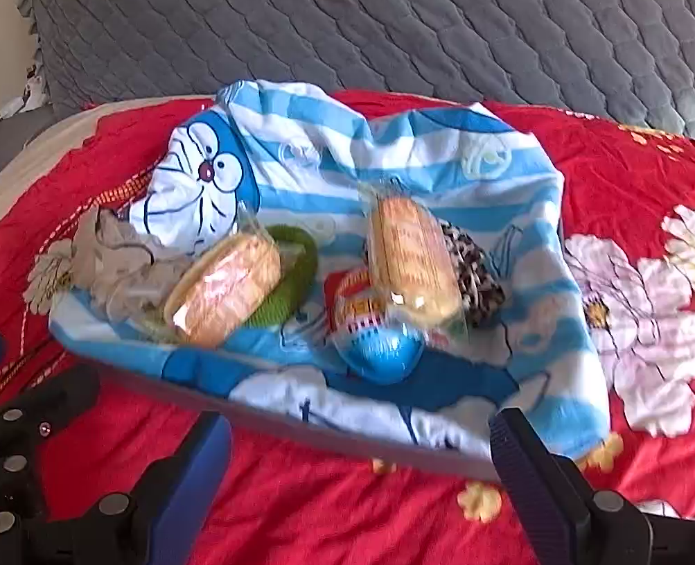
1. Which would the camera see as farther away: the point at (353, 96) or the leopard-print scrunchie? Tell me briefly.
That would be the point at (353, 96).
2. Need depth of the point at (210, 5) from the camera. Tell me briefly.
Close to 495 millimetres.
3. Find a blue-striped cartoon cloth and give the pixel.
(438, 159)
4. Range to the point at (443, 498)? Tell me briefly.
Approximately 183 millimetres.
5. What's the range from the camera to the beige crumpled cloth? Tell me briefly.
Its depth is about 242 millimetres.
